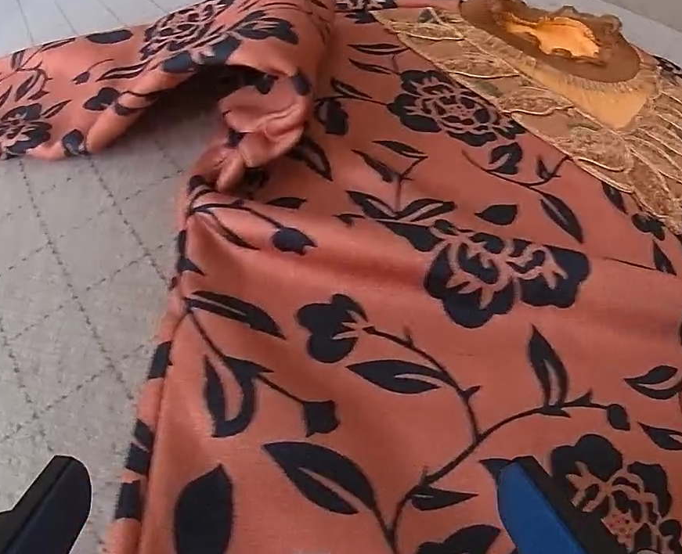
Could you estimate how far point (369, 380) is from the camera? 0.153 metres.
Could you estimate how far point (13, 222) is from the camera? 0.190 metres.
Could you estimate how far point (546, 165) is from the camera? 0.237 metres.
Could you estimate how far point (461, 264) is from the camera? 0.167 metres.
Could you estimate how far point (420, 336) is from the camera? 0.165 metres.
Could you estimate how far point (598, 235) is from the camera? 0.211 metres.
